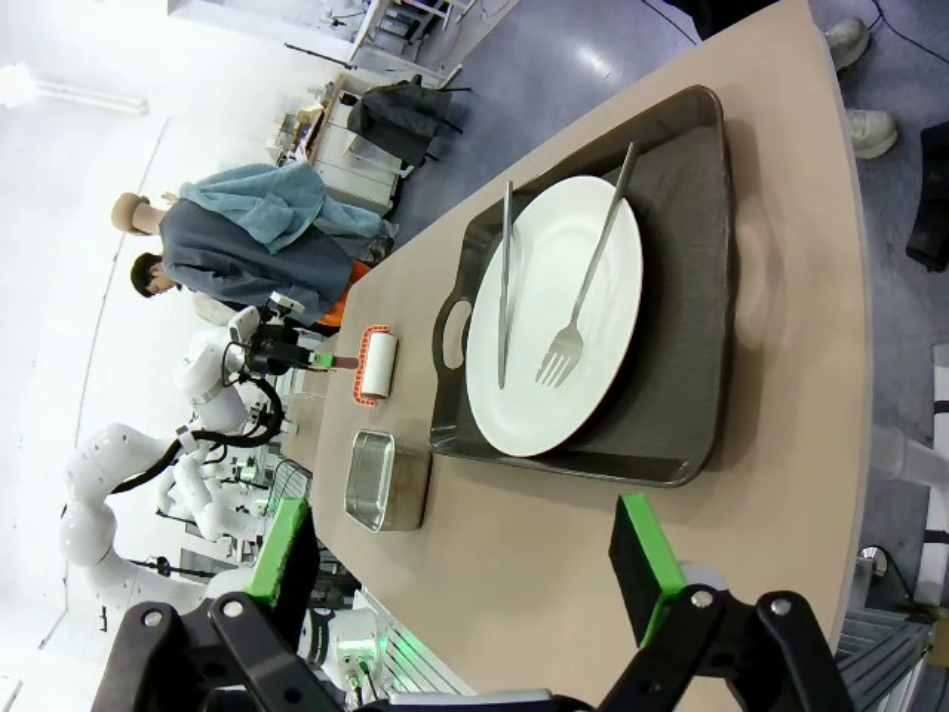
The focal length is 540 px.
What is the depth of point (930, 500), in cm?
73.8
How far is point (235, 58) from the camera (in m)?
3.79
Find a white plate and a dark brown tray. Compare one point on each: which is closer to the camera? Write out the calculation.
White plate: pixel (534, 417), depth ~ 45.6 cm
Dark brown tray: pixel (690, 252), depth ~ 35.7 cm
Comparison: 35.7 < 45.6
Closer to the camera: dark brown tray
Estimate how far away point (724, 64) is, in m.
0.36
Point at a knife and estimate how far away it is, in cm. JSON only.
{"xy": [504, 284], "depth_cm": 54.7}
